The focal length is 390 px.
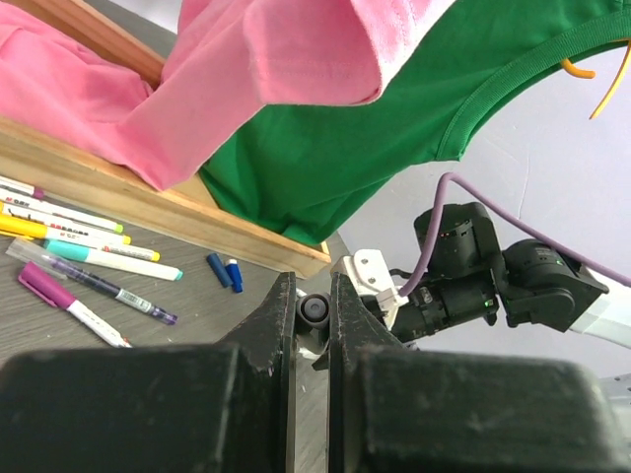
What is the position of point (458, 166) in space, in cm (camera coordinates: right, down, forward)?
(27.1, -13.6, 73.0)

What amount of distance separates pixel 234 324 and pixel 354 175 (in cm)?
21.5

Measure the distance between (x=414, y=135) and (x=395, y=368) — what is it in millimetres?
396

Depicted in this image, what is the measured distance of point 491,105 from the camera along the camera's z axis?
1.220ft

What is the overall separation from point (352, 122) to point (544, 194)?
44.8 cm

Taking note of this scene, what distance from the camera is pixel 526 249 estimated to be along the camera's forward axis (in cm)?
37.9

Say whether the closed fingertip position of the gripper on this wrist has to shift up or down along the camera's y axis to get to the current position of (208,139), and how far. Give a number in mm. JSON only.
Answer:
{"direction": "up", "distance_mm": 93}

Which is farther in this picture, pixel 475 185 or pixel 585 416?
pixel 475 185

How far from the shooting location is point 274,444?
69 millimetres

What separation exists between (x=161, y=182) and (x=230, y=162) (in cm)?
15.0

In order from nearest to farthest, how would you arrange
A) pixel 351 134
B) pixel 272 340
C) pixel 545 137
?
pixel 272 340
pixel 351 134
pixel 545 137

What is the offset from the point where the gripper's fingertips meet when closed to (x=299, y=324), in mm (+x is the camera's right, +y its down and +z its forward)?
(-3, 10, -30)

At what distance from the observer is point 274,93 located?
8.08 inches

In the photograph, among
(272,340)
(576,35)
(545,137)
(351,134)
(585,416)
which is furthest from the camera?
(545,137)

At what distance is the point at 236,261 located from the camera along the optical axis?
463 millimetres

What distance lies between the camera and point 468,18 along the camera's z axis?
37.0 centimetres

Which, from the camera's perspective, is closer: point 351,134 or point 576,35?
point 576,35

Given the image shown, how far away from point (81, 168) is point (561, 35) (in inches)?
16.91

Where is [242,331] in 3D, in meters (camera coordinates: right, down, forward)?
(-0.017, 0.021, 0.088)

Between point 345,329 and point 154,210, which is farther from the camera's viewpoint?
point 154,210

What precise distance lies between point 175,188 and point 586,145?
26.17 inches

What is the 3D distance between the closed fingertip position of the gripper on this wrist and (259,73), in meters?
0.12

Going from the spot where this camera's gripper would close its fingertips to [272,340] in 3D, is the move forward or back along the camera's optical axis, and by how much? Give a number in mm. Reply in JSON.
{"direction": "back", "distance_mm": 67}

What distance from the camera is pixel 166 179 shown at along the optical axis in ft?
1.14

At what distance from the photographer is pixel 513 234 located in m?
0.70

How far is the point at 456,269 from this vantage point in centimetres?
36.3

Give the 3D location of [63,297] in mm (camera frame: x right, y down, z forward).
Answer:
(-186, 44, 282)
